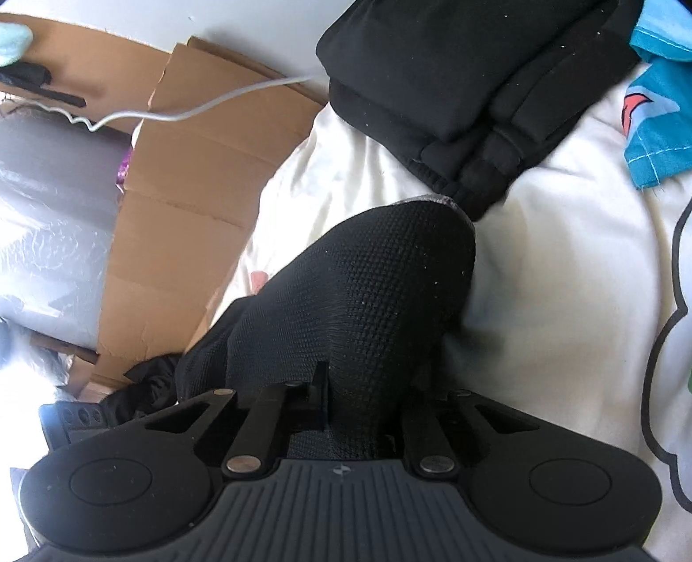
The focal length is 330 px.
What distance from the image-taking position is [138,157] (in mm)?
359

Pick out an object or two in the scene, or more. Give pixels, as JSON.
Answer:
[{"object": "teal patterned cloth", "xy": [660, 138]}, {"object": "black mesh garment", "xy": [369, 279]}]

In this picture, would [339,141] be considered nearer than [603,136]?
No

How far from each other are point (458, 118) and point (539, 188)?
0.181 ft

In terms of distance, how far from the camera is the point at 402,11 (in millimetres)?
178

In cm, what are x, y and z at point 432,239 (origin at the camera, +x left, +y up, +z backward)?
(-3.0, 1.4, -11.2)

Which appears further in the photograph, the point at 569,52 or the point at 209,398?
the point at 569,52

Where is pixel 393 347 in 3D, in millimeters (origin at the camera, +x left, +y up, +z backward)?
(-14, -19, -96)

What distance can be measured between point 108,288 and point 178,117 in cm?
40.0

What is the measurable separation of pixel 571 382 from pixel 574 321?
25 mm

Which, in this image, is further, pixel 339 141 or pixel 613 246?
pixel 339 141

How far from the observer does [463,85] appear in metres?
0.144

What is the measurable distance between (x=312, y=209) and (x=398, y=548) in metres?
0.280

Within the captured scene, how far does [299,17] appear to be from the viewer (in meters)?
0.302

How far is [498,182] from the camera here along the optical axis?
154 mm

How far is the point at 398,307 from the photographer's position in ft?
0.332

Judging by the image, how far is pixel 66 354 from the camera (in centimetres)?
63.0

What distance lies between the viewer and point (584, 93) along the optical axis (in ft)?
0.358
